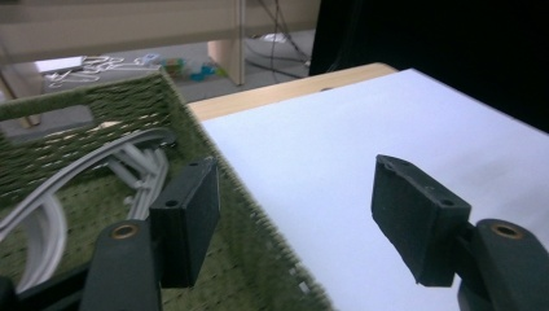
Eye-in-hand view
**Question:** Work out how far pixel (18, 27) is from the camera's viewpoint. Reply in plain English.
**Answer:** The camera is 115 centimeters from pixel (18, 27).

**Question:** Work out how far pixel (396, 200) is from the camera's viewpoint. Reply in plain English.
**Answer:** The camera is 9 centimeters from pixel (396, 200).

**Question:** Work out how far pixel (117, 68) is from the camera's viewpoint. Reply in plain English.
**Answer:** The camera is 181 centimeters from pixel (117, 68).

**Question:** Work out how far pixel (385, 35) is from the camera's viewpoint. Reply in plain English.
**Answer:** The camera is 126 centimeters from pixel (385, 35).

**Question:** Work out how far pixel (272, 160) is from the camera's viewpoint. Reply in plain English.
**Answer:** The camera is 41 centimeters from pixel (272, 160).

